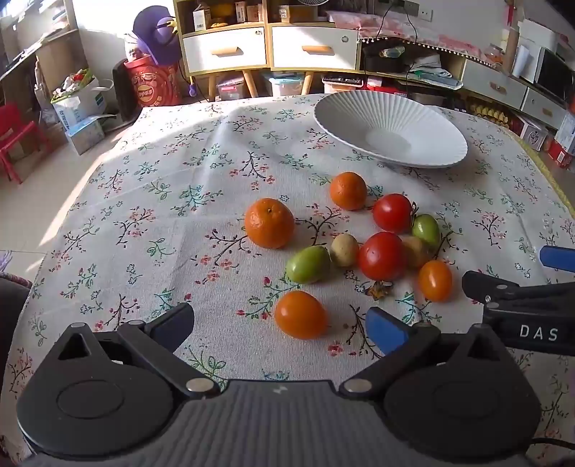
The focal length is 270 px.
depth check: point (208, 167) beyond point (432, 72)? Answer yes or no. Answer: No
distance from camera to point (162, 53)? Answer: Around 89.5 centimetres
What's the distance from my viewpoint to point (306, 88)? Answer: Around 104.7 centimetres
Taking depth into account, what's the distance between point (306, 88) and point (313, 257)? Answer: Around 111.7 centimetres
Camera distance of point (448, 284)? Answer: Around 17.3 centimetres
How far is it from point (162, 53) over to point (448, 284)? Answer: Around 132.7 centimetres
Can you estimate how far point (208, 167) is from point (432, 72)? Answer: Around 117.5 centimetres
